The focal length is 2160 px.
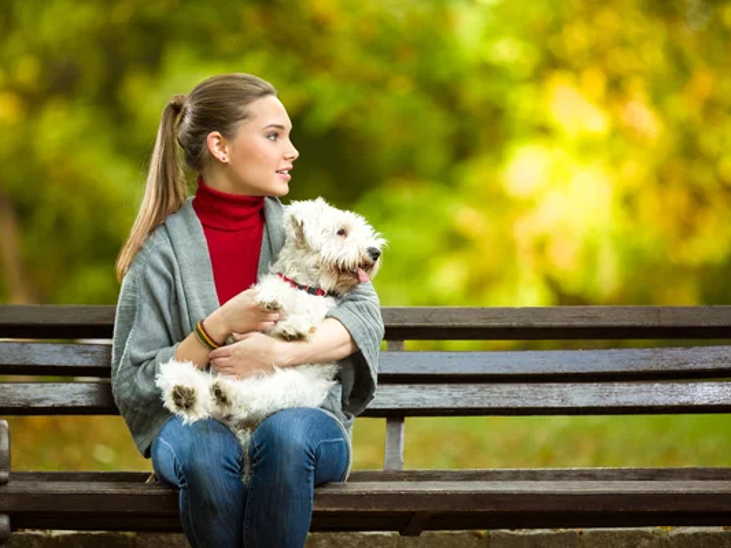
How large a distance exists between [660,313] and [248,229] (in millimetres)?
1802

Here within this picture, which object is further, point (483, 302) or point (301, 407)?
point (483, 302)

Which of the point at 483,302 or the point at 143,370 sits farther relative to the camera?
the point at 483,302

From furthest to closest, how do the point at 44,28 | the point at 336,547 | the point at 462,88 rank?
the point at 462,88
the point at 44,28
the point at 336,547

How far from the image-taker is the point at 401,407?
26.4 feet

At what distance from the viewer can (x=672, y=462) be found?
46.7 feet

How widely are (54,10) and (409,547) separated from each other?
41.7ft

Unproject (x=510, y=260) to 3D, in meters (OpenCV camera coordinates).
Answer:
(1.45, -0.13, 21.53)

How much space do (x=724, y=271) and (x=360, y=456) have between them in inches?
311

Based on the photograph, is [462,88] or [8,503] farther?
[462,88]

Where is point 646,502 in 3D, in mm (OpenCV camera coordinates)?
(892, 724, 6860)

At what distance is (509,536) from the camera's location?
834 cm

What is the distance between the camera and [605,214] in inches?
821

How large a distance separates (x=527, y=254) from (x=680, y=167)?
174cm

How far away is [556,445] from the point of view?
53.8 ft

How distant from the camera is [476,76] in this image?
75.6ft

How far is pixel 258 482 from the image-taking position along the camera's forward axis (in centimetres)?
630

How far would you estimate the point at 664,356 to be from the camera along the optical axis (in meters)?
8.34

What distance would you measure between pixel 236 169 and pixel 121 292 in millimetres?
572

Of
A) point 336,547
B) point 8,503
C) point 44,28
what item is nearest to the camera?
point 8,503

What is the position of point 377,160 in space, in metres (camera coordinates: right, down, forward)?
(0.15, -1.35, 25.83)

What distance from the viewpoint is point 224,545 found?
20.7ft

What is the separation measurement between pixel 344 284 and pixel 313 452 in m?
0.90
